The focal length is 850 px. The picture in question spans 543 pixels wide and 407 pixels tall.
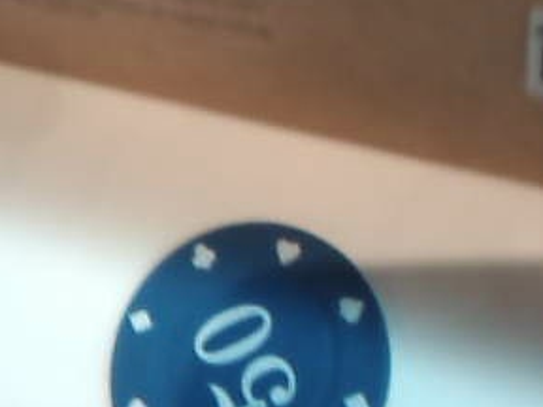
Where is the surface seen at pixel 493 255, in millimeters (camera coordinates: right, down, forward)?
(30, 7, 116)

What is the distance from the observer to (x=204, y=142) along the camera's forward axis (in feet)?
0.433

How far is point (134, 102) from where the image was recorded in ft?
0.452

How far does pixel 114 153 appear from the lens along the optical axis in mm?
135

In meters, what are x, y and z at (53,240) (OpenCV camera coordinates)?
(-0.033, 0.006, 0.132)

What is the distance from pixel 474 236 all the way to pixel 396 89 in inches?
0.98

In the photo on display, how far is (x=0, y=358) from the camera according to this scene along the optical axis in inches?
5.01

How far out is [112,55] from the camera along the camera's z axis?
0.127m

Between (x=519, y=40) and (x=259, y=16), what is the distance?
3.1cm

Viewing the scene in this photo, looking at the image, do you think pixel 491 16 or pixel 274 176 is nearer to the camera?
pixel 491 16

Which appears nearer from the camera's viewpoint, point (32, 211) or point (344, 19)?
point (344, 19)

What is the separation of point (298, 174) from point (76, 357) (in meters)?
0.041

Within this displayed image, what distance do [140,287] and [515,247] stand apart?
0.174 feet

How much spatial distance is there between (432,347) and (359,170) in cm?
2.7

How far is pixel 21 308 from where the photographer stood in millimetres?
129

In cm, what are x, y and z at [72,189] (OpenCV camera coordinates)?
(-3.1, -0.2, 13.5)

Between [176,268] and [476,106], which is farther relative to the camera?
[176,268]

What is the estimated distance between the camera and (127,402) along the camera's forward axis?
12.0 cm

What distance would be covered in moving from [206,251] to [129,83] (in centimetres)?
3.1

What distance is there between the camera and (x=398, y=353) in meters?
0.114

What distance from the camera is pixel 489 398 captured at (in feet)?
0.360
